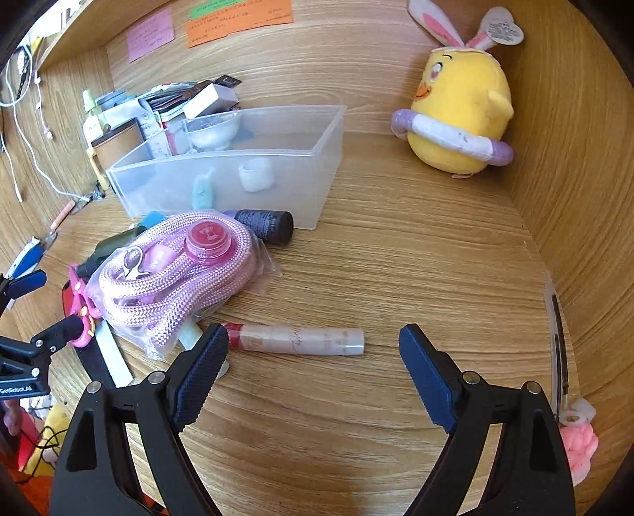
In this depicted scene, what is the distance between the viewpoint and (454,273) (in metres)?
0.17

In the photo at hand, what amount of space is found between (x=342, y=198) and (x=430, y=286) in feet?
0.41

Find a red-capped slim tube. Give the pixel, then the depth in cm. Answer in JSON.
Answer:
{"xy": [295, 339], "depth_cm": 12.7}

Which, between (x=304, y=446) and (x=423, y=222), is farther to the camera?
(x=423, y=222)

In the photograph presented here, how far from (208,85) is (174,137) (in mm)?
104

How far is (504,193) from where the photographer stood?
24.0cm

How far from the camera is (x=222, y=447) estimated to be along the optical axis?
97 millimetres

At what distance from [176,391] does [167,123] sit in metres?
0.42

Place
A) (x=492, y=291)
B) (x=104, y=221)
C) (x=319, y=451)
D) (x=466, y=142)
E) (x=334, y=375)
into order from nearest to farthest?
(x=319, y=451), (x=334, y=375), (x=492, y=291), (x=466, y=142), (x=104, y=221)

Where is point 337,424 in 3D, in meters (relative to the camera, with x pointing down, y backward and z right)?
(0.083, -0.106, 0.013)

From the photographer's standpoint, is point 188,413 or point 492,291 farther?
point 492,291

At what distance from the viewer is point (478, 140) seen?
6.90 inches

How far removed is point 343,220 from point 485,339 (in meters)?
0.15

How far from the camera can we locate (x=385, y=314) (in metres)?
0.15

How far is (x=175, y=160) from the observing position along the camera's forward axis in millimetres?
176

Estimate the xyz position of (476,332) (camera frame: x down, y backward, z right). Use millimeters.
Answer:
(45, -131, 109)

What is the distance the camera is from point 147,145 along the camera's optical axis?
24.8 centimetres

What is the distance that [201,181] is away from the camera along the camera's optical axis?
0.19m
